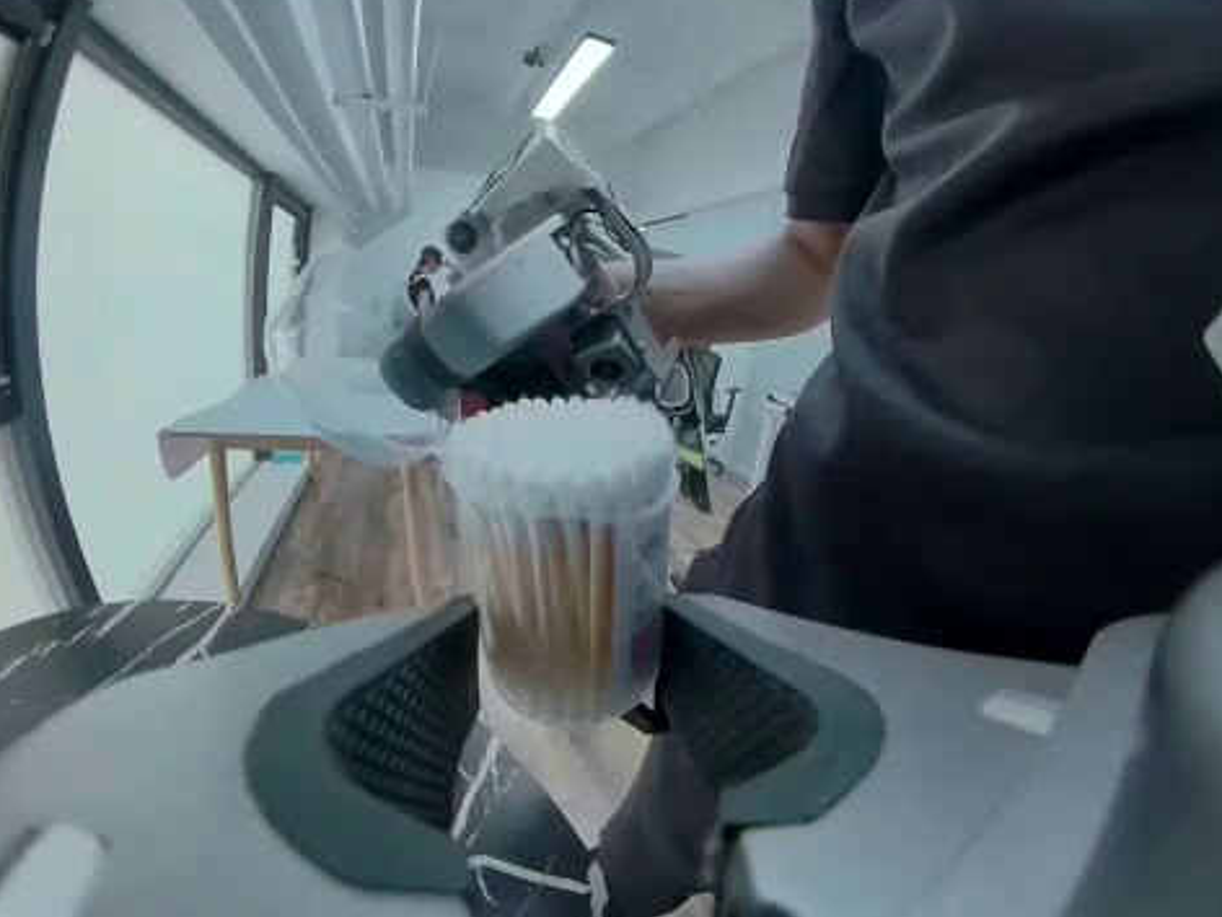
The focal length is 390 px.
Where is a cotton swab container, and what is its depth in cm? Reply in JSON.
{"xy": [560, 485], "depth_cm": 6.7}
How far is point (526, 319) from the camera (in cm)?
12.3
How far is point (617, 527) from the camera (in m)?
0.070
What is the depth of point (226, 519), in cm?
95.2
